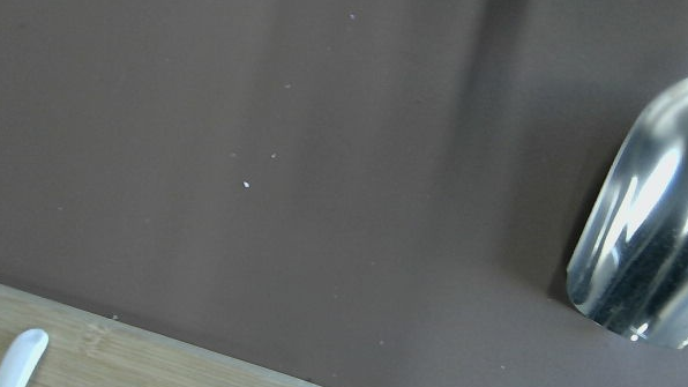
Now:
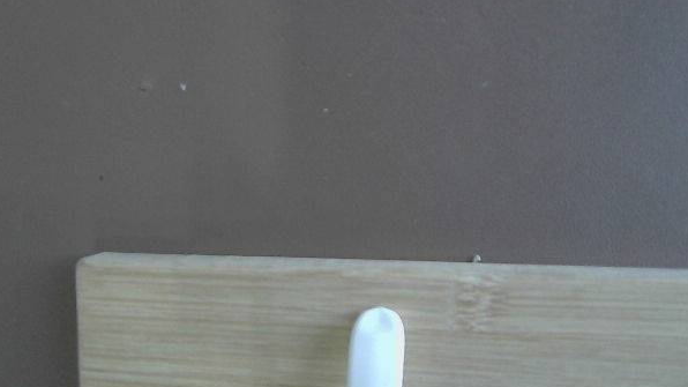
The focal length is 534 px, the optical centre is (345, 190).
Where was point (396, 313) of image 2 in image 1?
[47, 334]
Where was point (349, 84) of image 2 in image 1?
[78, 198]
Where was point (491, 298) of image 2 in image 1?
[100, 339]
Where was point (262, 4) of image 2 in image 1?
[46, 139]
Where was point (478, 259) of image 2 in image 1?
[115, 317]
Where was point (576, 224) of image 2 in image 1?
[171, 312]
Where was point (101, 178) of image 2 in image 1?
out of view
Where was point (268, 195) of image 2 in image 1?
[15, 248]
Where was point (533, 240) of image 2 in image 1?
[147, 315]
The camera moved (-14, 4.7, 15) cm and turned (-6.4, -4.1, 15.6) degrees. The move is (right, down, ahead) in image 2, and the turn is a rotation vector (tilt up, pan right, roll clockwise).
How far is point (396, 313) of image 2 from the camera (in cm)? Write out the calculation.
In image 1: (47, 334)
Lens distortion: small
With the camera's turn undone = (47, 334) rotated by (6.4, 4.1, -15.6) degrees = (141, 333)
Disparity in x = 141 - 396 = -255 px
Pixels from centre = 141 - 345 = -204 px
Depth = (focal length × move right - pixels from centre × move ahead) / disparity = (534 × (-14) - (-204) × 15) / (-255) = (-7476 - (-3060)) / (-255) = -4416 / (-255) = 17.3 cm
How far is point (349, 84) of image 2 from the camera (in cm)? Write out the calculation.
In image 1: (78, 198)
Lens distortion: small
With the camera's turn undone = (78, 198) rotated by (6.4, 4.1, -15.6) degrees = (128, 204)
Disparity in x = 128 - 349 = -221 px
Pixels from centre = 128 - 345 = -217 px
Depth = (focal length × move right - pixels from centre × move ahead) / disparity = (534 × (-14) - (-217) × 15) / (-221) = (-7476 - (-3255)) / (-221) = -4221 / (-221) = 19.1 cm
